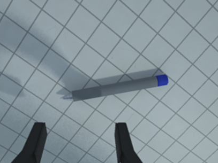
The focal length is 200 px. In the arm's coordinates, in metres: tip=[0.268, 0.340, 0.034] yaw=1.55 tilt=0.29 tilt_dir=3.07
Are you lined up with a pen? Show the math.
Pen: at (116, 88)
Spot straight below the gripper: (82, 111)
Offset right in the picture ≈ 0.033 m
Offset up in the picture ≈ 0.028 m
Picture right, in the arm's axes = (cos(yaw), sin(yaw)) = (cos(1.55), sin(1.55)) = (0.021, 1.000)
Picture up, in the arm's axes = (-sin(yaw), cos(yaw)) = (-1.000, 0.021)
Move = offset right × picture right + offset up × picture up = 0.033 × (0.021, 1.000) + 0.028 × (-1.000, 0.021) = (-0.027, 0.034) m
New position = tip + move = (0.268, 0.340) + (-0.027, 0.034) = (0.241, 0.374) m
Length of the move = √((-0.027)² + 0.034²) = 0.043 m
Lined up (within 0.02 m)? 0.043 ≥ 0.02, so no
